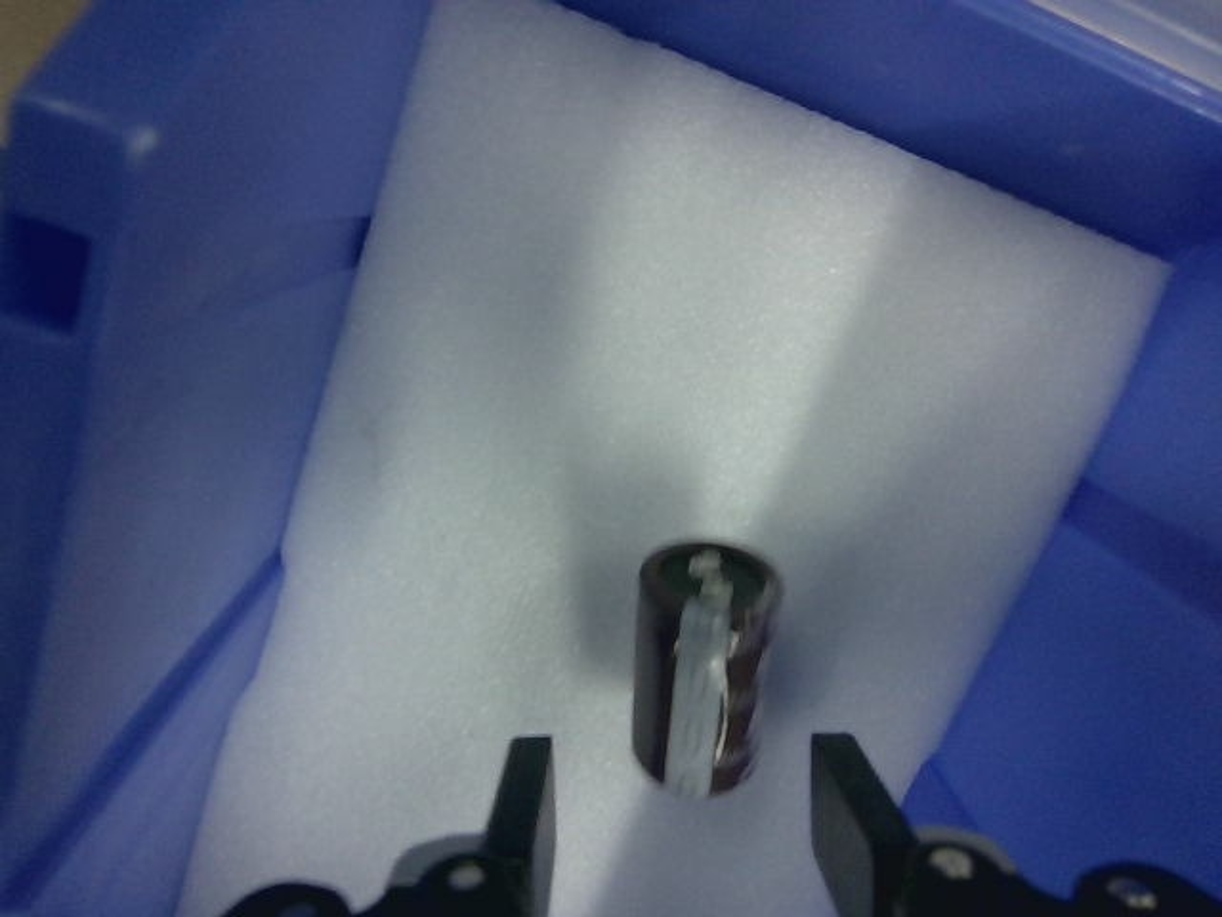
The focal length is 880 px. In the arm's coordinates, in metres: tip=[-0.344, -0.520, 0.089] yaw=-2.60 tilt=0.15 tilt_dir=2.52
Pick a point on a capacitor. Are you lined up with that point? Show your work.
Capacitor: at (707, 610)
Where the gripper would land: (655, 665)
Offset right in the picture ≈ 0.011 m
Offset up in the picture ≈ 0.014 m
Picture right, in the arm's axes = (cos(yaw), sin(yaw)) = (cos(-2.60), sin(-2.60)) = (-0.857, -0.516)
Picture up, in the arm's axes = (-sin(yaw), cos(yaw)) = (0.516, -0.857)
Move = offset right · picture right + offset up · picture up = 0.011 · (-0.857, -0.516) + 0.014 · (0.516, -0.857) = (-0.002, -0.018) m
Target = tip + move = (-0.344, -0.520) + (-0.002, -0.018) = (-0.346, -0.538) m
Length of the move = √((-0.002)² + (-0.018)²) = 0.018 m
Lined up (within 0.02 m)? 0.018 < 0.02, so yes
